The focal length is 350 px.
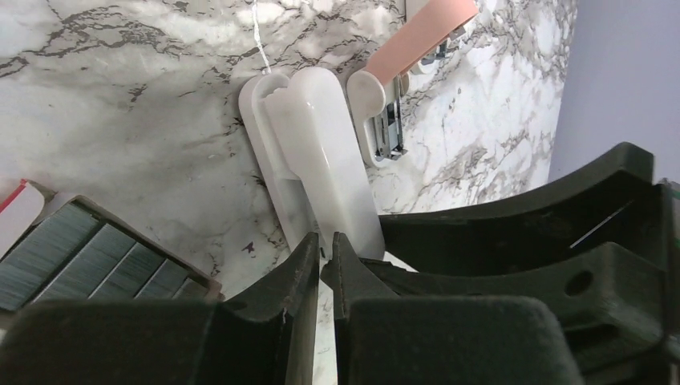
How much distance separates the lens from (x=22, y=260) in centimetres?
10.3

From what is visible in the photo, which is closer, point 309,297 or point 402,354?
point 402,354

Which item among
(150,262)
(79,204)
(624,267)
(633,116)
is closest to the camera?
(624,267)

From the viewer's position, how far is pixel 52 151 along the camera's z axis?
109 mm

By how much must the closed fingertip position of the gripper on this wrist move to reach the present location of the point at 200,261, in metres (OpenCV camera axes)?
(-0.056, 0.010, 0.006)

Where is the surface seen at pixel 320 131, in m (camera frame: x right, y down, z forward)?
(-0.009, -0.025, 0.135)

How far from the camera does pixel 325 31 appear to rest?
0.18 m

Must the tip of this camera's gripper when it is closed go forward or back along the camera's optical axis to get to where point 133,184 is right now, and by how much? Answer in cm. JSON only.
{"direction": "back", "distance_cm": 2.1}

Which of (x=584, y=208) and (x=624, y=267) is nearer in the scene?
(x=624, y=267)

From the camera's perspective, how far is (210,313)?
0.03 m

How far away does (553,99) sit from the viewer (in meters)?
0.53

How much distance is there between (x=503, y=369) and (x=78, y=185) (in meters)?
0.14

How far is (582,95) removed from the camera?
0.56m

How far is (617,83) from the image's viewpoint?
52.5 centimetres

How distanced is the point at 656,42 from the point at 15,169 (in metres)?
0.70

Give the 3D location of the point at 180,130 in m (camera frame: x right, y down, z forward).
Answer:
(-0.064, -0.026, 0.136)

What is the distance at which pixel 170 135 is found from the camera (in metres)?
0.13

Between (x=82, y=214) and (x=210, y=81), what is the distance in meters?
0.07

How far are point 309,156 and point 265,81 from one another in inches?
1.56

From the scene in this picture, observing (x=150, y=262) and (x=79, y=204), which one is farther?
(x=150, y=262)

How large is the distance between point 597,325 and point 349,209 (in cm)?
9.7

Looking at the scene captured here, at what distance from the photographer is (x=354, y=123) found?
8.27 inches

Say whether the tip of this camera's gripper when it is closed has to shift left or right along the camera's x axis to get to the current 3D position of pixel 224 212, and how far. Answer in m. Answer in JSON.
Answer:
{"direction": "left", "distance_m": 0.047}

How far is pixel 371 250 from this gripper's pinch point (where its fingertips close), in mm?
31

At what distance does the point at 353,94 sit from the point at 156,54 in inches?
4.01

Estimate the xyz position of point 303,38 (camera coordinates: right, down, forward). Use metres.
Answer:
(-0.019, -0.077, 0.169)

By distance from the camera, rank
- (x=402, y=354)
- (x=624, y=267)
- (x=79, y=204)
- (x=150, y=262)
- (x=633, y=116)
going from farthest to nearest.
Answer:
(x=633, y=116)
(x=150, y=262)
(x=79, y=204)
(x=624, y=267)
(x=402, y=354)
